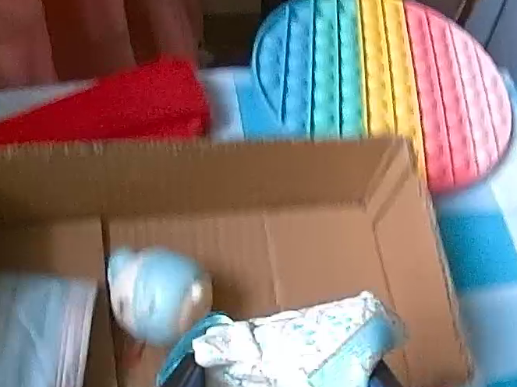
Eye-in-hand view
### Is the round blue plush toy's width under 2 cm? Yes or no?
No

### Can you see whether the rainbow pop-it mat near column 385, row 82 or the blue-and-white patterned sachet is farther from the camera?
The rainbow pop-it mat

### Which sits closer to the camera, the round blue plush toy or the cardboard box, in this frame?
The round blue plush toy

### What distance separates the cardboard box near column 392, row 207 from the red folded fan near column 44, row 120?
21.4 cm

### Which is further off, the red folded fan or the folded blue face mask?
The red folded fan

